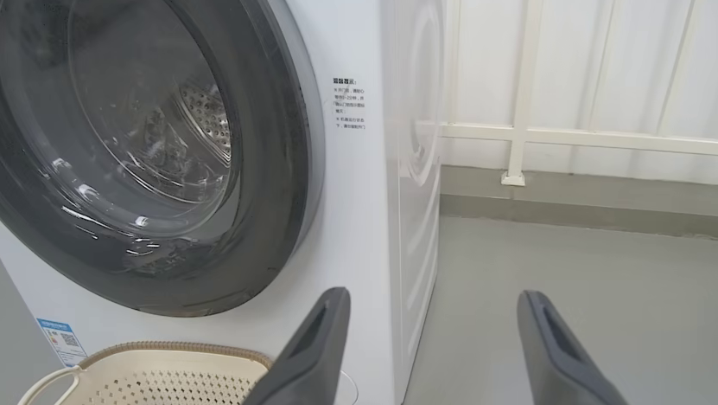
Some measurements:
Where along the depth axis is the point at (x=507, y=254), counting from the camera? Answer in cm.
About 101 cm
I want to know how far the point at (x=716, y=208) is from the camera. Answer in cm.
About 103 cm
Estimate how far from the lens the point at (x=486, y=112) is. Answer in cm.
About 121 cm
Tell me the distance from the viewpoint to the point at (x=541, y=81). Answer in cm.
About 114 cm
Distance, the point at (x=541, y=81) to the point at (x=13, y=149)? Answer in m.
About 1.11 m
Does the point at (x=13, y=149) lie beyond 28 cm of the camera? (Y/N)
Y
